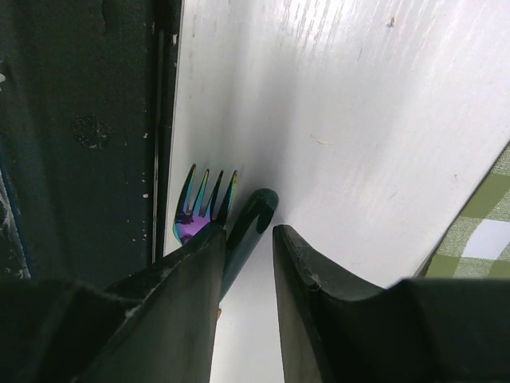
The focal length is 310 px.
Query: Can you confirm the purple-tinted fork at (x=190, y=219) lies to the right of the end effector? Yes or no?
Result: no
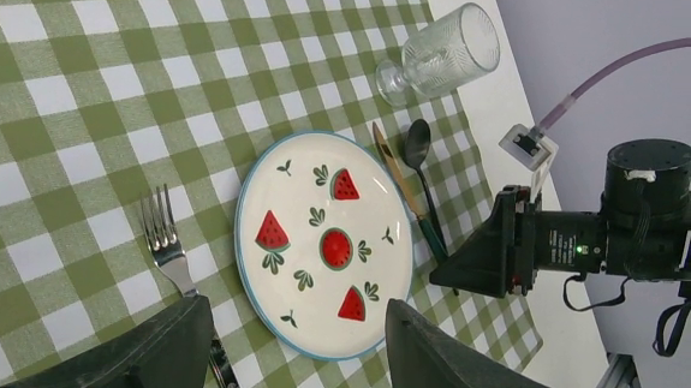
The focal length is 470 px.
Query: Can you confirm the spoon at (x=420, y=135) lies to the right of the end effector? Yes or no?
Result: yes
